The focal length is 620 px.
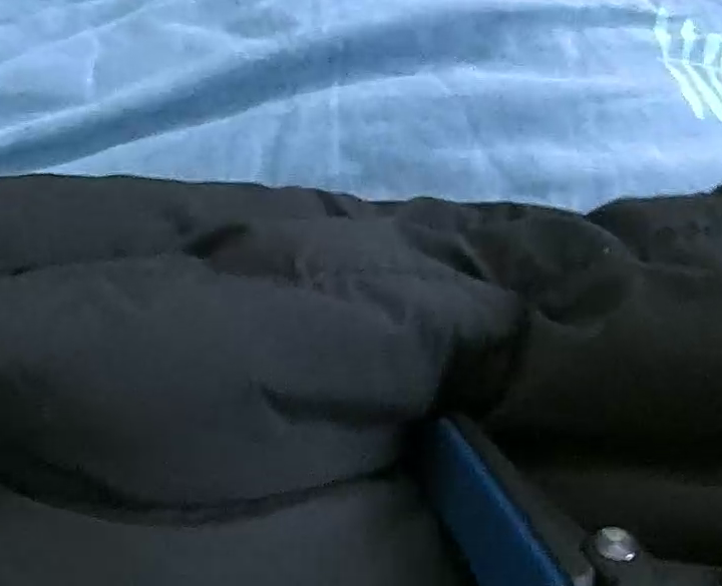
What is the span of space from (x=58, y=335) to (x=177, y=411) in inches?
0.95

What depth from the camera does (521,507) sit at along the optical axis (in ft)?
0.304

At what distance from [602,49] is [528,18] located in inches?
1.29

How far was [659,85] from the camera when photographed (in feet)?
0.725

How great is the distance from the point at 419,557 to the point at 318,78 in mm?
166

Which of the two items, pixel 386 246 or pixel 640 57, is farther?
pixel 640 57

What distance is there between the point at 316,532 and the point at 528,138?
153 mm

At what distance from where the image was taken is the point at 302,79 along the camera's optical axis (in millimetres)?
215

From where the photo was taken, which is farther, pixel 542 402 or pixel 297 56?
pixel 297 56

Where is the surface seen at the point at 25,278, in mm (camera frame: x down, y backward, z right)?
(-2, -102, -61)

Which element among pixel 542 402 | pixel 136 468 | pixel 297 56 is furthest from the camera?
pixel 297 56

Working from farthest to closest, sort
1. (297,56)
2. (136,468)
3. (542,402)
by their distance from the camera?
1. (297,56)
2. (542,402)
3. (136,468)

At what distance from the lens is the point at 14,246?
0.105m

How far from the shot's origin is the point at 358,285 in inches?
4.61

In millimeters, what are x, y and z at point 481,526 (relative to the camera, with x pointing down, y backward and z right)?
(39, -100, 22)

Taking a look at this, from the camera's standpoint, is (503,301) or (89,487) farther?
(503,301)

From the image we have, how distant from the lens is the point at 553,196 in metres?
0.201

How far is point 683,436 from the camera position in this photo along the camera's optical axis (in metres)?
0.118

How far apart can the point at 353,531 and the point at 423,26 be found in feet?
0.601

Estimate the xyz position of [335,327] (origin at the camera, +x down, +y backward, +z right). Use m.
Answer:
(0.006, -0.110, -0.004)

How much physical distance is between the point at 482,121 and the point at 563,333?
4.26 inches

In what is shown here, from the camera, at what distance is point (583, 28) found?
22.9cm

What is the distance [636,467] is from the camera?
12.2 centimetres
